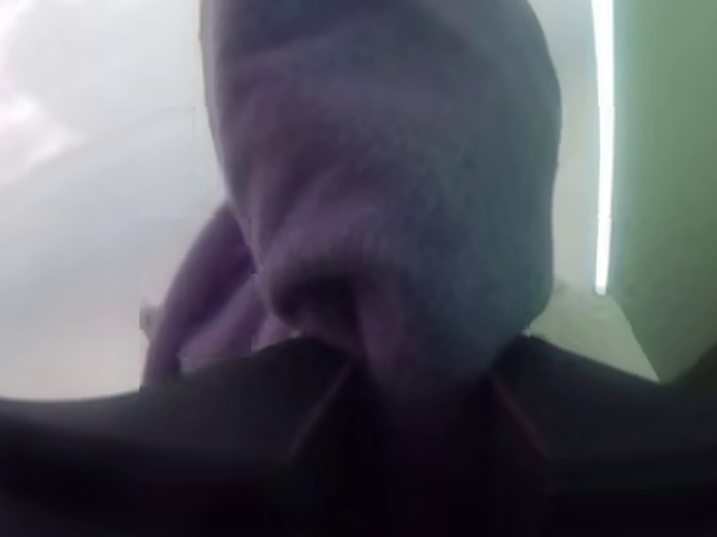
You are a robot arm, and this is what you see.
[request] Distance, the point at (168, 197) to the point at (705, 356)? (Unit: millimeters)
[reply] 1182mm.
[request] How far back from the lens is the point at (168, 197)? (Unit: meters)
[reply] 0.458m.
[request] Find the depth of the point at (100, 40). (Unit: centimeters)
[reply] 35.9cm.
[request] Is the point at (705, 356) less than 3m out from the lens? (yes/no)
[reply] Yes.
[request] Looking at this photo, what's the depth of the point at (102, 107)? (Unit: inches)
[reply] 15.3in.
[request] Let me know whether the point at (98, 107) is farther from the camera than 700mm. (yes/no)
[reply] No.
